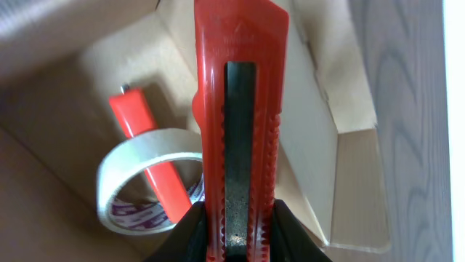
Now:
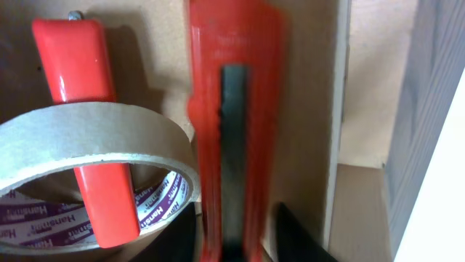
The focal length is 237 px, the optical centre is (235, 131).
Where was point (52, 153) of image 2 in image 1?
[141, 151]
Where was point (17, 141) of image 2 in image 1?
[122, 150]
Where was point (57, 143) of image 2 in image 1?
[141, 146]
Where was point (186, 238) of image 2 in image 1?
on the gripper
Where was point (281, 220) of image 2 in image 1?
on the gripper
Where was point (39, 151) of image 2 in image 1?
[134, 152]
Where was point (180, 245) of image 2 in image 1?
on the gripper
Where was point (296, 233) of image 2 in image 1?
on the gripper
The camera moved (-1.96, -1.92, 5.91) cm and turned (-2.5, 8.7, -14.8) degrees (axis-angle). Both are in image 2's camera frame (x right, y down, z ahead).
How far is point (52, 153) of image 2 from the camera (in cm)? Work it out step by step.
Same point in image 1: (141, 151)
Lens distortion: small
Without the rotation = (141, 151) rotated by (2.5, -8.7, 14.8) degrees = (96, 110)
Parallax in x = 96 − 52 = 44 px
Pixels from centre = 96 − 235 = -139 px
Depth = (focal length × move right − pixels from centre × move ahead) ÷ parallax = (237 × (-1.96) − (-139) × 5.91) ÷ 44 = (-464.52 − (-821.49)) ÷ 44 = 356.97 ÷ 44 = 8.1 cm
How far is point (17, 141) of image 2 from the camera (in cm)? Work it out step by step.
Same point in image 1: (122, 150)
Lens distortion: small
Without the rotation = (122, 150) rotated by (2.5, -8.7, 14.8) degrees = (74, 104)
Parallax in x = 74 − 17 = 57 px
Pixels from centre = 74 − 235 = -161 px
Depth = (focal length × move right − pixels from centre × move ahead) ÷ parallax = (237 × (-1.96) − (-161) × 5.91) ÷ 57 = (-464.52 − (-951.51)) ÷ 57 = 486.99 ÷ 57 = 8.5 cm
